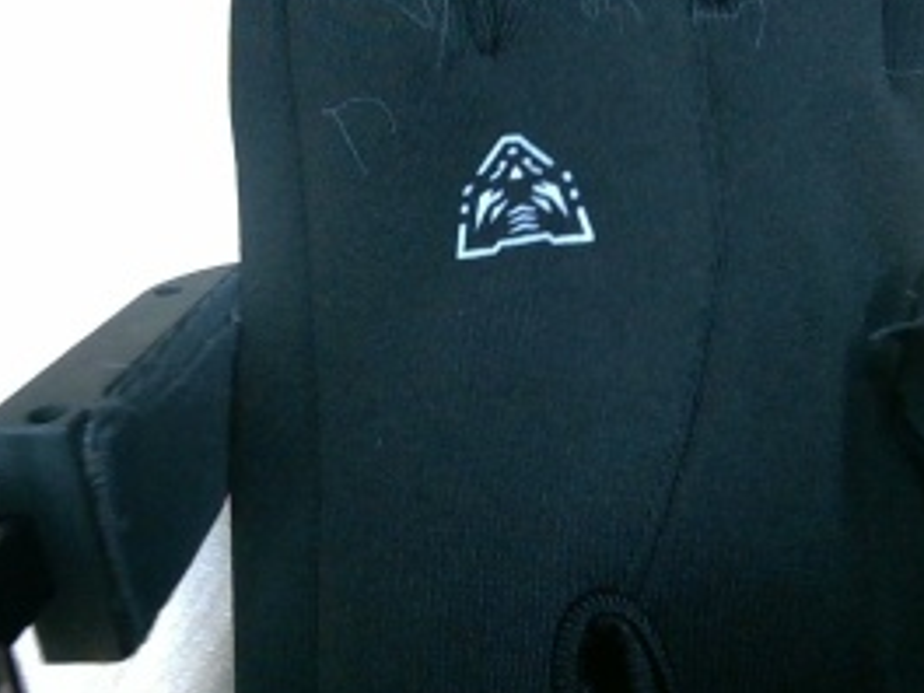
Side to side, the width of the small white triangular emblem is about 0.015 meters.
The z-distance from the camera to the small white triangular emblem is 0.098 meters.
